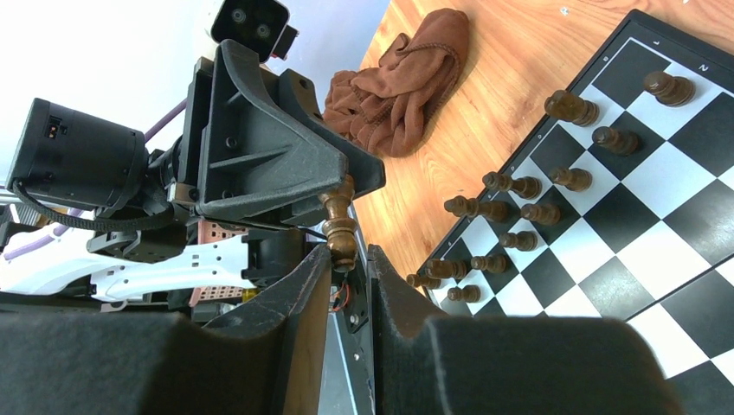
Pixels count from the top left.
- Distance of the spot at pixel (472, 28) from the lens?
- The picture puts the spot at pixel (472, 28) at a depth of 378mm.
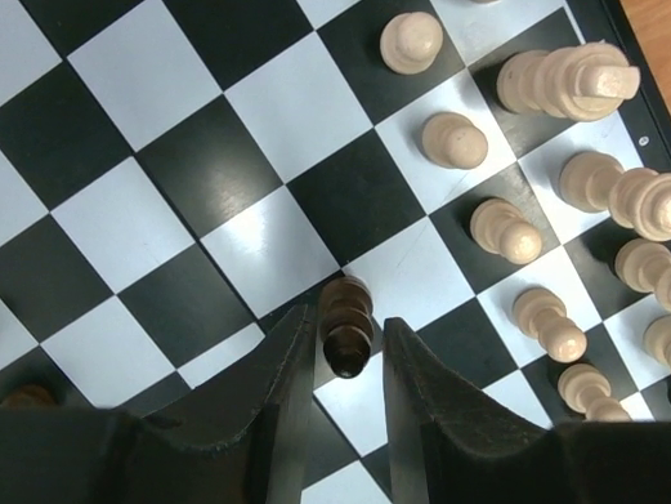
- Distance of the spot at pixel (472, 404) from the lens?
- The picture puts the spot at pixel (472, 404) at a depth of 84mm.
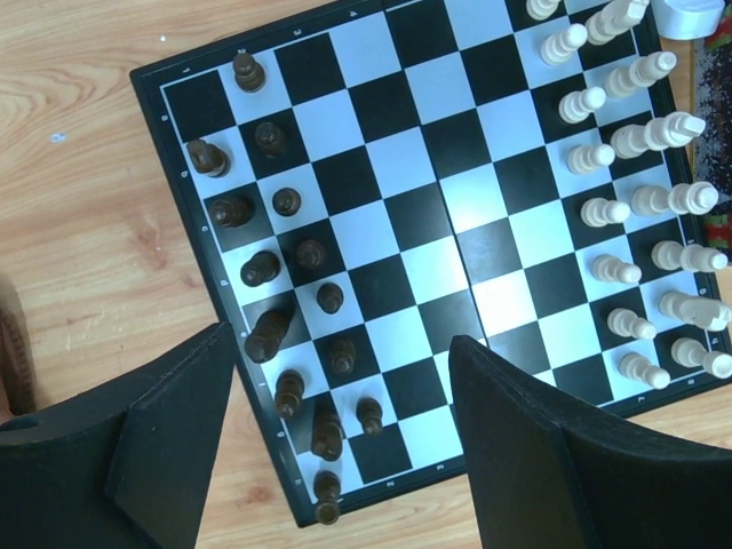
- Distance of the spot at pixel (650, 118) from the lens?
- The picture puts the spot at pixel (650, 118) at a depth of 285mm.
